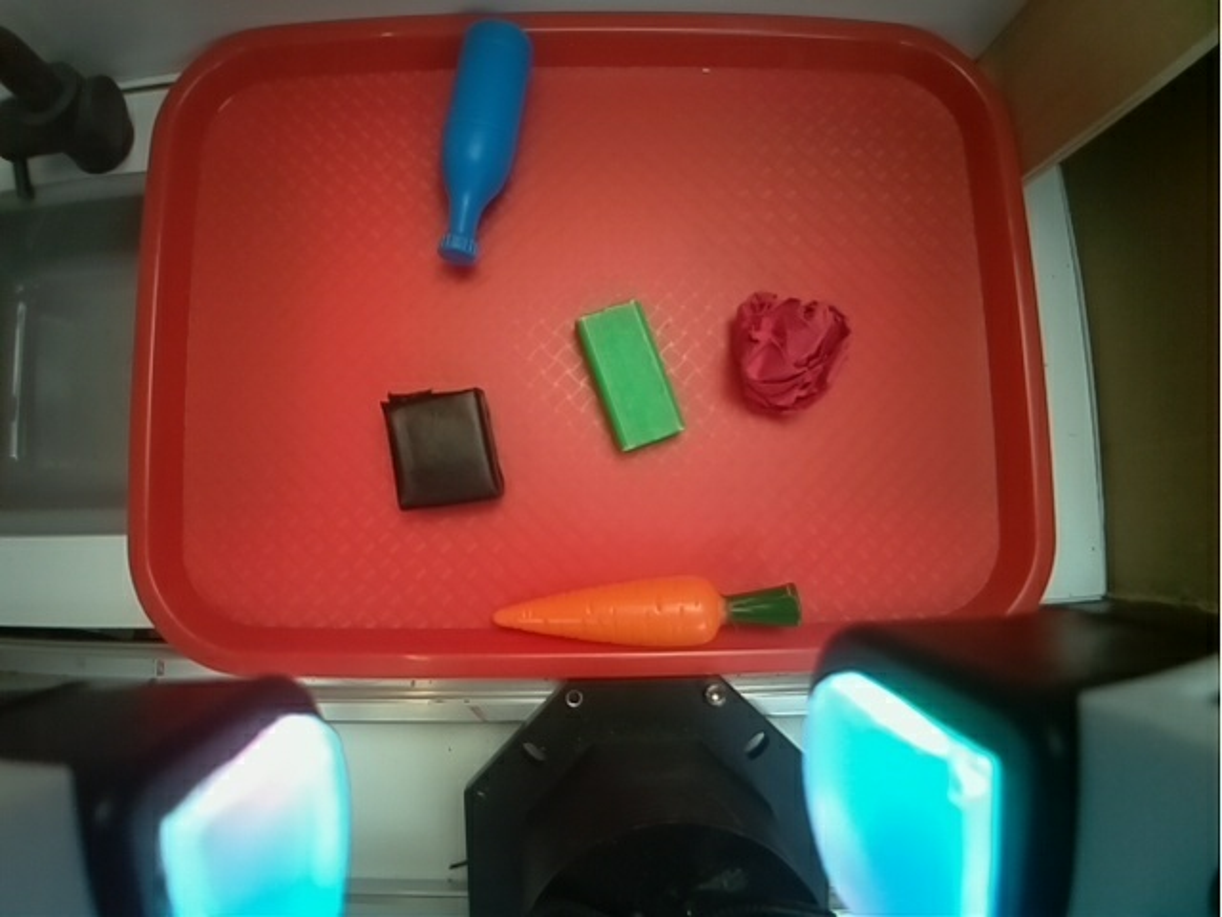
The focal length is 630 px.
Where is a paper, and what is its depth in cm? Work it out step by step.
Location: (787, 352)
Opposite edges: (777, 413), (796, 298)
Apparent size = sqrt((796 - 777)**2 + (413 - 298)**2) = 117 px
Real size ~ 5.1 cm
Distance from the camera = focal length * real size / apparent size = 630 * 5.1 / 117 = 27.5 cm
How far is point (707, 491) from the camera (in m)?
0.289
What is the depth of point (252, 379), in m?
0.290
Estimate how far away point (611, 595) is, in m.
0.268
